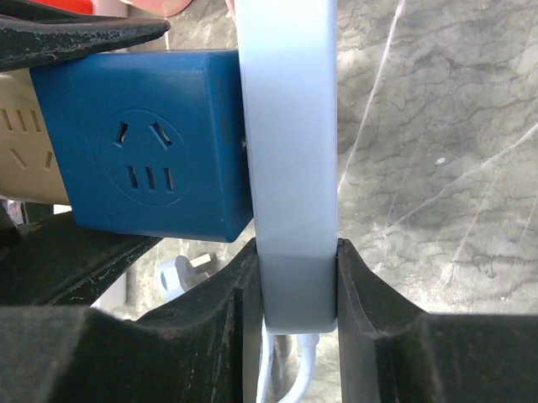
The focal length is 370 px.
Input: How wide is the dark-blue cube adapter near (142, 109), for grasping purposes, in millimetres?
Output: 60 mm.
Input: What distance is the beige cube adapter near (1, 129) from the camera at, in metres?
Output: 0.124 m.
